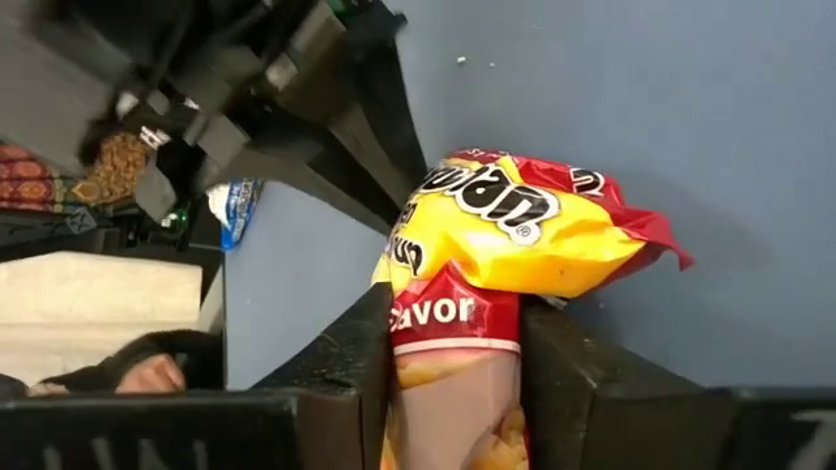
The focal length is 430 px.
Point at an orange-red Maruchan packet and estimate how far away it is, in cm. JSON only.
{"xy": [517, 226], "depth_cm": 8.6}
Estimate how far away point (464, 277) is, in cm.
8.6
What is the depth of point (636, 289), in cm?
11.9
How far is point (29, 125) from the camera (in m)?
0.107
